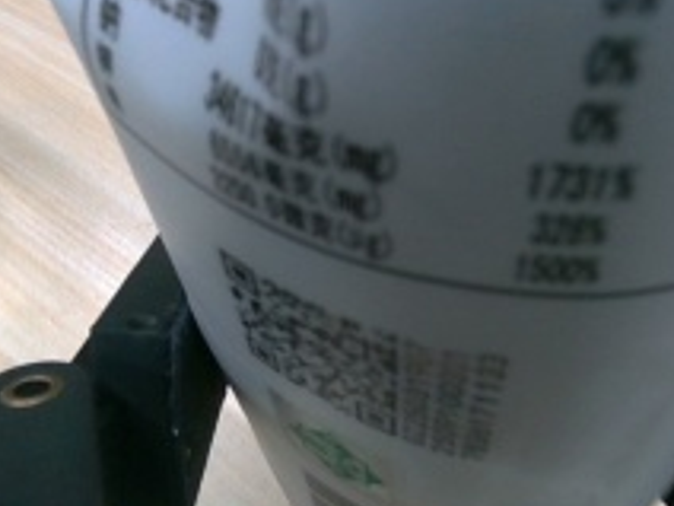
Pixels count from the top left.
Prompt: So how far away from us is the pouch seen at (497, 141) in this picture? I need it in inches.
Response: around 1.7 inches

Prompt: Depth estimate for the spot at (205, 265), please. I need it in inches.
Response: around 2.5 inches

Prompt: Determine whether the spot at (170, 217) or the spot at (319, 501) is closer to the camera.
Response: the spot at (170, 217)

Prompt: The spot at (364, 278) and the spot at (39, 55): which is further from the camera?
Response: the spot at (39, 55)

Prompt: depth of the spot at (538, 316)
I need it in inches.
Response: around 2.0 inches

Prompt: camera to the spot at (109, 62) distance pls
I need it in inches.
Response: around 2.0 inches

